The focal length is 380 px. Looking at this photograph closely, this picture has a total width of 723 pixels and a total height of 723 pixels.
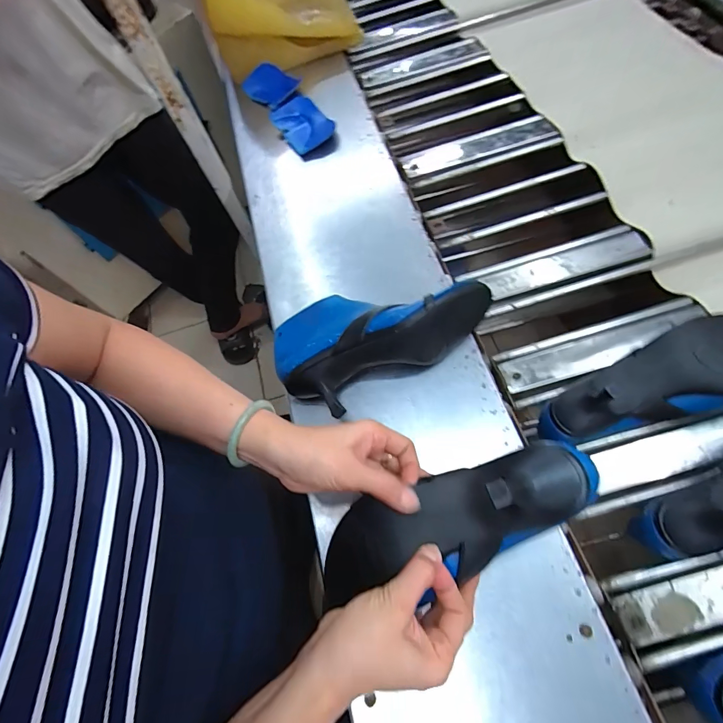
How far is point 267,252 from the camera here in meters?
0.556

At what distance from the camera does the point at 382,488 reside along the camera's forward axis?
11.55 inches

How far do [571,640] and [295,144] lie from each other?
0.764 meters

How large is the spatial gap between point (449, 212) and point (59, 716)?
643mm

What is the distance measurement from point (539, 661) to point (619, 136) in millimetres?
761

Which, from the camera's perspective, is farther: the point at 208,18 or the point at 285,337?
the point at 208,18

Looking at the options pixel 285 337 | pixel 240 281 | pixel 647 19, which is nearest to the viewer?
pixel 285 337

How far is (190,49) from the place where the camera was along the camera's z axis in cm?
106.5

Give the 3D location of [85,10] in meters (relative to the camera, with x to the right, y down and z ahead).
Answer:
(-0.474, -0.604, 0.656)

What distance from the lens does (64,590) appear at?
188 millimetres

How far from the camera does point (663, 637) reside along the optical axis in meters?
0.361

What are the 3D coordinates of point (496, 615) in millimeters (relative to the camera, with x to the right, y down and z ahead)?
(125, 235, 354)

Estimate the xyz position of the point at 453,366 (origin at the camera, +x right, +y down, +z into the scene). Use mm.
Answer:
(110, 6, 457)

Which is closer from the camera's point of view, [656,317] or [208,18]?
[656,317]

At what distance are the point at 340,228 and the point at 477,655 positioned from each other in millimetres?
527

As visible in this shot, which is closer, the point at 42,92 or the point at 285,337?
the point at 285,337

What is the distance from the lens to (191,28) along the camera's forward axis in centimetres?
105.5

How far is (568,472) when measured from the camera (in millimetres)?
280

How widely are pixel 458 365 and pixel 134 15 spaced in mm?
574

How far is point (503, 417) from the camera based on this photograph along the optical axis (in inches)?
16.83

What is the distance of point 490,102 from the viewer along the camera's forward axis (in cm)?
70.2

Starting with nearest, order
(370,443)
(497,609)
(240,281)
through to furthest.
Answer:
1. (370,443)
2. (497,609)
3. (240,281)

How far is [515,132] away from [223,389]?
65.2cm
